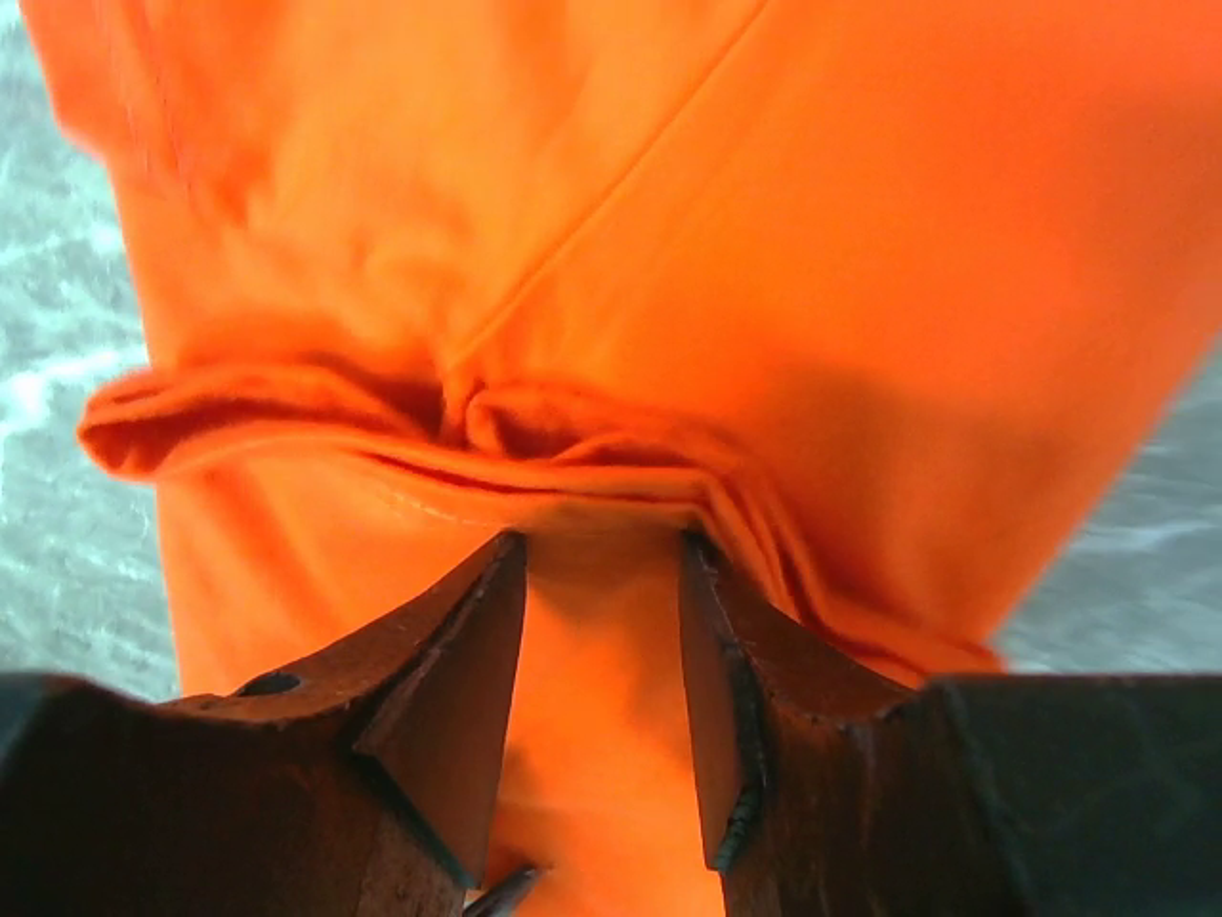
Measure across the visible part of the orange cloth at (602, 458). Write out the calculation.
Physical size ≈ 21.5 cm
Edges: (96, 458), (1125, 458)
Size in the image = 1125 − 96 = 1029 px
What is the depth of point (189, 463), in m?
0.168
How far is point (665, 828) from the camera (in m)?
0.180
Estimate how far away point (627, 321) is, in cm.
13.3
